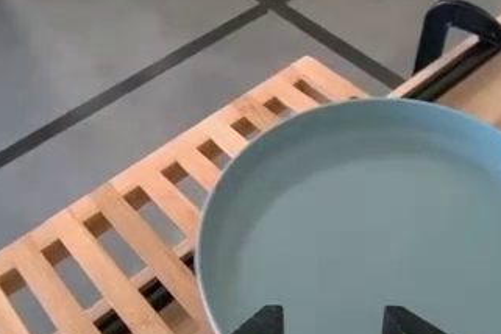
In a left-to-right mirrored copy of this picture, which half holds the slats: left or right?
1) right
2) left
1
Turned upside down, would this picture show the slats on the gripper's left?
1) yes
2) no
2
